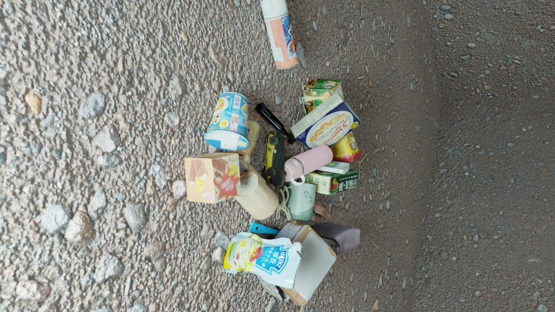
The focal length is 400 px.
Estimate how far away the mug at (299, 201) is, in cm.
118.5
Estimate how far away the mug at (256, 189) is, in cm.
99.7
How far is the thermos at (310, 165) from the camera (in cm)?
120.0
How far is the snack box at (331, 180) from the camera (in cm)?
132.9
